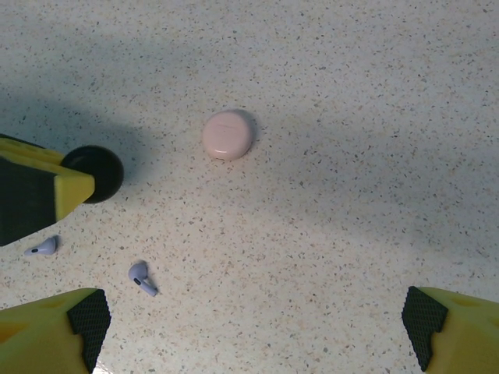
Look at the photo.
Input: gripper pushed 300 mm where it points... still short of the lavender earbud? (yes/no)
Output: No.
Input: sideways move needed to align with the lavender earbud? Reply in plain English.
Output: From here, 99 mm left.
